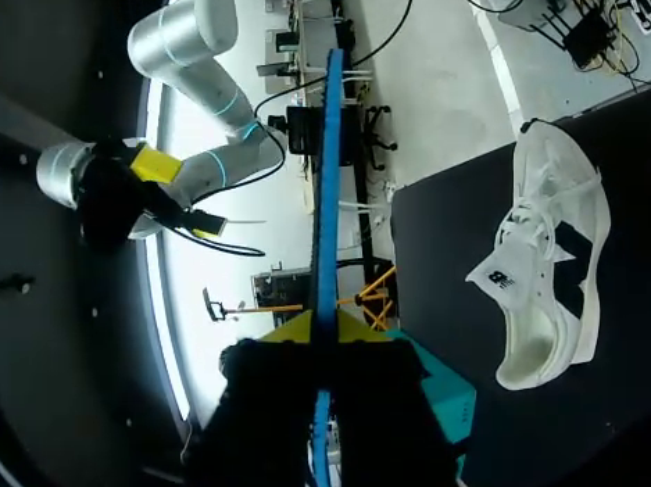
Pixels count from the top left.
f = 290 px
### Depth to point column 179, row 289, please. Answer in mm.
Roughly 3091 mm

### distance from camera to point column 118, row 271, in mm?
Roughly 2762 mm

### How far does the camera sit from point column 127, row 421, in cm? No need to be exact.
Roughly 246 cm

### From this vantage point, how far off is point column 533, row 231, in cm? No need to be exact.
Roughly 23 cm

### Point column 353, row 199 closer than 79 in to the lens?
No

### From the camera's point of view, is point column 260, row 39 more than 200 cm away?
Yes

